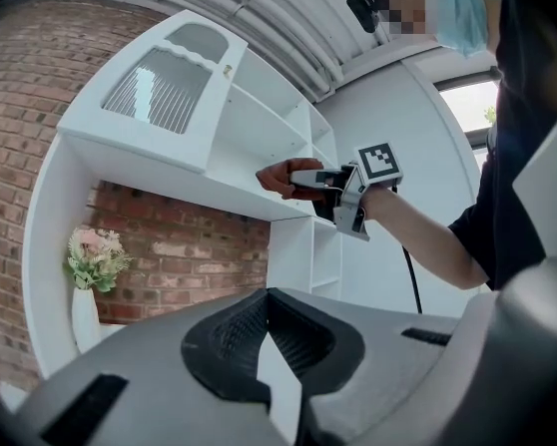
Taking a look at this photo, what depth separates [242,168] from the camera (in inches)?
24.99

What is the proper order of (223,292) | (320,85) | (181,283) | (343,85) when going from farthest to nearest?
(343,85), (320,85), (223,292), (181,283)

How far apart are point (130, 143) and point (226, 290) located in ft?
2.055

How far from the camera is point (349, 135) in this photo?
1.155m

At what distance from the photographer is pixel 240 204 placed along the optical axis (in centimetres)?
47.7

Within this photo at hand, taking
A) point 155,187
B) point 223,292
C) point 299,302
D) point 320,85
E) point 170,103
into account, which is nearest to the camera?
point 299,302

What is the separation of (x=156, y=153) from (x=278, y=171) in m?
0.235

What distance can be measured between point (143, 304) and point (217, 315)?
0.581m

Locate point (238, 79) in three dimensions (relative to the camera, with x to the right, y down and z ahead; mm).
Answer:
(-181, -695, 536)

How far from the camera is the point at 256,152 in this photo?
68.8 cm

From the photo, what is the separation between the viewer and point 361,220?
0.790ft

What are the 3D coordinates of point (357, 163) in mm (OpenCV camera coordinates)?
(126, -92, 215)

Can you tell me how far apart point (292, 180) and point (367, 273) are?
3.141ft

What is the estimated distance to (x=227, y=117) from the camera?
46.8 centimetres

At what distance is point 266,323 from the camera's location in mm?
101

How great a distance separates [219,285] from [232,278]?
68mm

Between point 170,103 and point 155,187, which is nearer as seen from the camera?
point 170,103

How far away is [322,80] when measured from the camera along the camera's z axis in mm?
1009

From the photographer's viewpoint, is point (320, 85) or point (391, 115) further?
point (320, 85)

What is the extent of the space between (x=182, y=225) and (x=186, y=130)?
379mm

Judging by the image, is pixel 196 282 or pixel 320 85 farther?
pixel 320 85

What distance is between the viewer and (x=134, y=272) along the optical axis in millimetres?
368

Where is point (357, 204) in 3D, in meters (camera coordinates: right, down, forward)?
(0.126, -0.029, 0.227)
